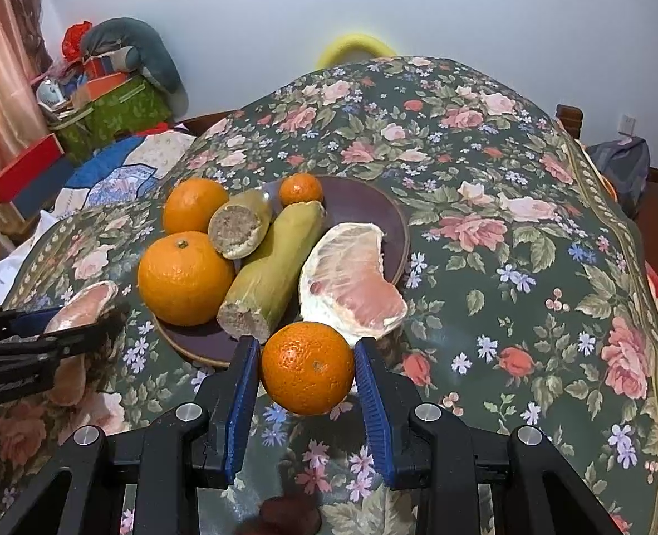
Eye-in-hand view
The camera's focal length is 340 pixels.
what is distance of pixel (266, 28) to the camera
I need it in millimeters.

roughly 1184 mm

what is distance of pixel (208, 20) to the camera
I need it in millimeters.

roughly 1176 mm

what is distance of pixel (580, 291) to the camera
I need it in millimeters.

roughly 196 mm

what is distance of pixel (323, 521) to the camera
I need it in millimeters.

roughly 125 mm

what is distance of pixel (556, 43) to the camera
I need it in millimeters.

roughly 911 mm

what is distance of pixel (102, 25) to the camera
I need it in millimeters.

roughly 1077 mm

